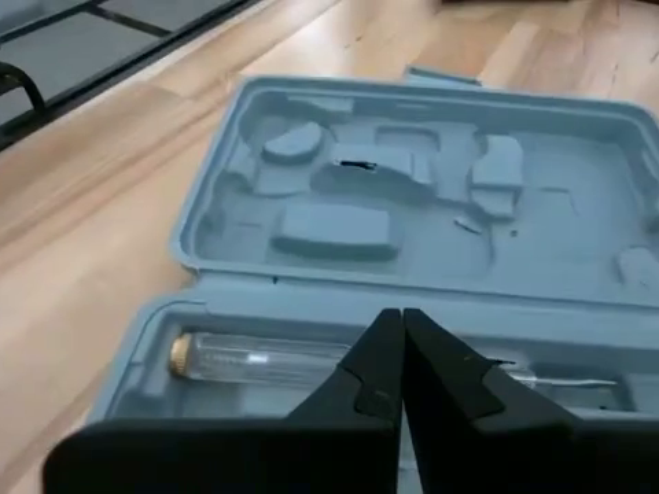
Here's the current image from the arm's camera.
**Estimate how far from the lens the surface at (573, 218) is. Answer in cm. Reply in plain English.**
Somewhere near 18.6 cm.

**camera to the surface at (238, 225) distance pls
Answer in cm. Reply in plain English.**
The surface at (238, 225) sits about 18.6 cm away.

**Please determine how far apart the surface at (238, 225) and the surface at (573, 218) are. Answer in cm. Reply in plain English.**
About 14.3 cm, straight-line.

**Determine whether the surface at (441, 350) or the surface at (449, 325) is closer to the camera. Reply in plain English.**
The surface at (441, 350) sits closer.

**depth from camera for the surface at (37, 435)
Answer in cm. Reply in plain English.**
Estimated at 13.9 cm.

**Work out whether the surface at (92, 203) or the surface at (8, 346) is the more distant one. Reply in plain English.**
The surface at (92, 203) is further.

